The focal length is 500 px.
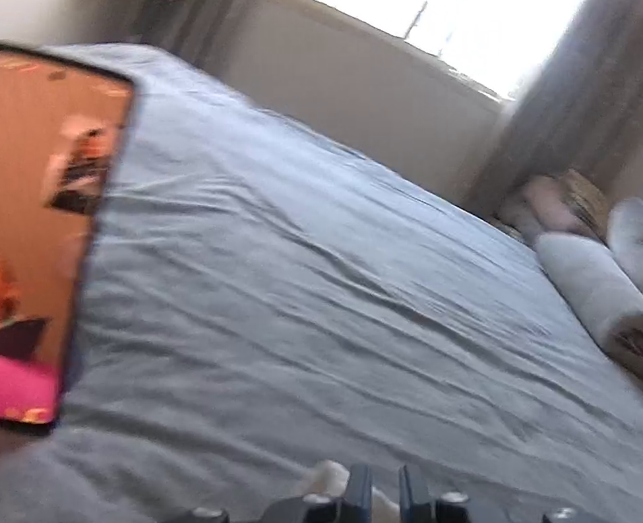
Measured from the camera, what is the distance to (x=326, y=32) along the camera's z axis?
2427mm

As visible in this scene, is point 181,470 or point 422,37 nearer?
point 181,470

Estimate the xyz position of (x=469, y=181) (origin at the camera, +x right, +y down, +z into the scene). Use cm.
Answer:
(76.1, -43.5, 255.5)

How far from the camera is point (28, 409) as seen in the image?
0.20 m

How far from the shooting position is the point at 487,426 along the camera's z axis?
39.4 cm

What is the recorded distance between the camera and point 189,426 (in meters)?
0.24

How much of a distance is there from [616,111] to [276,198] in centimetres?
243.8

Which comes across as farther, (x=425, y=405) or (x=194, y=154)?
(x=194, y=154)

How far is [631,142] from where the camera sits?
2.38 m

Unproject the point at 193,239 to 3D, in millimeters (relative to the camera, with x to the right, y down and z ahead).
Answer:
(-117, -22, 452)

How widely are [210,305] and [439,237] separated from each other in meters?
0.72

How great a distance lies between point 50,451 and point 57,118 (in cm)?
14.1

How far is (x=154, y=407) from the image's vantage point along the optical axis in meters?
0.25

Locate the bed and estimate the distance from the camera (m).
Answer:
(291,300), 0.438 m

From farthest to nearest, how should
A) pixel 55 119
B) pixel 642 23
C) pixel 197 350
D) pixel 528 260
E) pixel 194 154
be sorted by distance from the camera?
pixel 642 23
pixel 528 260
pixel 194 154
pixel 197 350
pixel 55 119

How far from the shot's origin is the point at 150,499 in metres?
0.19

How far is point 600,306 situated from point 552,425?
586mm

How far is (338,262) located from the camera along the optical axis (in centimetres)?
57.9
